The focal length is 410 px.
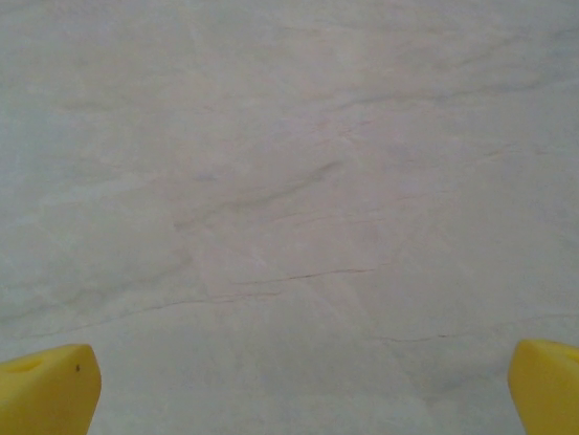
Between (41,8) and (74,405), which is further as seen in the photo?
(41,8)

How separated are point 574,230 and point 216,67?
0.802ft

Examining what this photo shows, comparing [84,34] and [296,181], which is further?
[84,34]

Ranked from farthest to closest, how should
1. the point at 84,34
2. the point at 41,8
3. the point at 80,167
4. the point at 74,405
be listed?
the point at 41,8 > the point at 84,34 > the point at 80,167 > the point at 74,405

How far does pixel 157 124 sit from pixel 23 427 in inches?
8.49

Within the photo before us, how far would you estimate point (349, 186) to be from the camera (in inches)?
8.62

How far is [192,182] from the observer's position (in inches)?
8.99

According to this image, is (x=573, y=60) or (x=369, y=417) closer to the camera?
(x=369, y=417)

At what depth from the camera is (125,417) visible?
0.157 meters

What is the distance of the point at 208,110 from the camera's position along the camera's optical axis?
26.7 cm

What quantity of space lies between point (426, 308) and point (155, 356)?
0.377 feet

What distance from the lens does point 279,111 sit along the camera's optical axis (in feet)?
0.856

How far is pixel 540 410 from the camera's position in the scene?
0.271 ft

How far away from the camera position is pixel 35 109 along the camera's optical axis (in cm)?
28.0

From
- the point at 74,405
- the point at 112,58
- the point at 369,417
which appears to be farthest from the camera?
the point at 112,58

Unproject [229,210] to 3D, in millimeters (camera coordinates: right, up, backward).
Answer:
(-31, 4, -215)

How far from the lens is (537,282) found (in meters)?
0.178

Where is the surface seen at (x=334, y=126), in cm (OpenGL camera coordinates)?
(2.7, 5.5, -24.9)

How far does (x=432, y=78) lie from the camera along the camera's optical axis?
27.2 centimetres

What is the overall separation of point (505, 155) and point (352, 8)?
192 millimetres

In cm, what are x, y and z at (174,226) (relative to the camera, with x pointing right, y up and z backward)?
(-5.9, -0.5, -21.1)

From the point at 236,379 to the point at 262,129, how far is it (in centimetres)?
14.7

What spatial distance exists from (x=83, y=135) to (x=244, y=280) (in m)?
0.154
